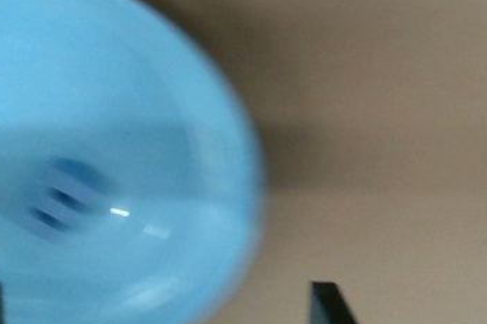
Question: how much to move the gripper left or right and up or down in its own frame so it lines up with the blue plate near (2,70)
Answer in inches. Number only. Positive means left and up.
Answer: 2.5, 2.6

